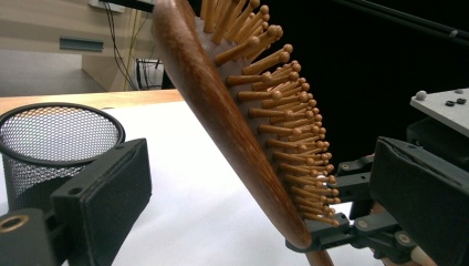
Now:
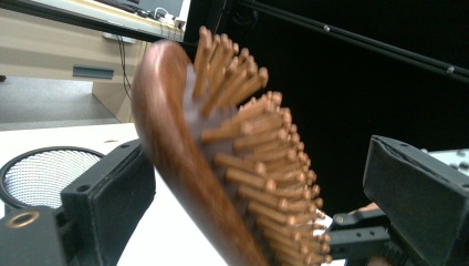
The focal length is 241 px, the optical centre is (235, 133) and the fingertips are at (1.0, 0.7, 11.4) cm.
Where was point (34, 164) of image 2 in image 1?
[30, 120]
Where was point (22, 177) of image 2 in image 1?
[18, 132]
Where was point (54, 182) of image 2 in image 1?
[52, 139]
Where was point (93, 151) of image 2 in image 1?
[91, 108]
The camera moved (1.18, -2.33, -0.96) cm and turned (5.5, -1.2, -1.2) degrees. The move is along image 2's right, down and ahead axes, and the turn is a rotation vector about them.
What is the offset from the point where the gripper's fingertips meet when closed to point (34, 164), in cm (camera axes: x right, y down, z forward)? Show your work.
Match in image 1: (30, 120)
Lens distortion: small
Corrected for the turn = (30, 120) rotated by (-5.5, 1.2, 1.2) degrees = (39, 139)
Disparity in y = 139 - 164 = -25 px
Pixels from centre = 139 - 133 = 6 px
Depth = (focal length * move down - pixels from centre * move ahead) / disparity = (241 * (-2.33) - 6 * (-0.96)) / (-25) = (-561.53 - (-5.76)) / (-25) = -555.77 / (-25) = 22.2 cm
Right of the camera: about -18.7 cm
Down from the camera: about 2.9 cm
Offset = (right, down, depth) - fingertips = (-18.7, 2.9, 22.2) - (1.0, 0.7, 11.4) = (-19.7, 2.2, 10.8) cm
Would the fingertips close on that exact spot? no
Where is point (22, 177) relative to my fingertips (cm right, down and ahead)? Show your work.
Match in image 1: (18, 132)
Lens distortion: small
Corrected for the turn = (18, 132) rotated by (-5.5, 1.2, 1.2) degrees = (26, 151)
Disparity in y = 151 - 177 = -26 px
Pixels from centre = 151 - 133 = 18 px
Depth = (focal length * move down - pixels from centre * move ahead) / disparity = (241 * (-2.33) - 18 * (-0.96)) / (-26) = (-561.53 - (-17.28)) / (-26) = -544.25 / (-26) = 20.9 cm
Right of the camera: about -18.6 cm
Down from the camera: about 3.9 cm
Offset = (right, down, depth) - fingertips = (-18.6, 3.9, 20.9) - (1.0, 0.7, 11.4) = (-19.6, 3.2, 9.5) cm
Would the fingertips close on that exact spot? no
